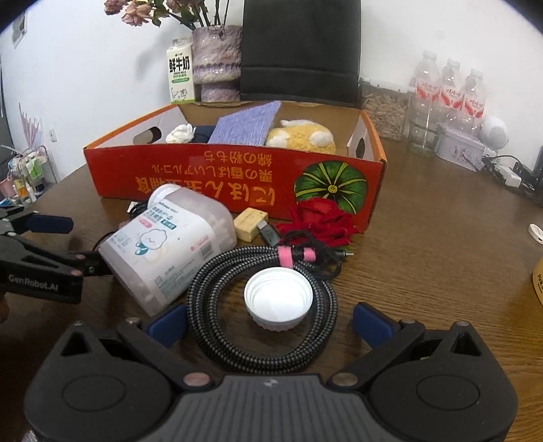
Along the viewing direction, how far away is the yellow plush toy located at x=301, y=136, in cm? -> Approx. 27.0 centimeters.
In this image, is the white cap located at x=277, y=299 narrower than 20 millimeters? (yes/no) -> No.
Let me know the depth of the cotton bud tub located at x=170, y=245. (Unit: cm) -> Approx. 14.3 centimeters.
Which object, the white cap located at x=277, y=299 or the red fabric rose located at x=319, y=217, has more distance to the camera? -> The red fabric rose.
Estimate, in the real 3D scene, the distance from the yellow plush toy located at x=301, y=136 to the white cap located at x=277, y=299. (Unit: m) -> Approx. 0.202 meters.
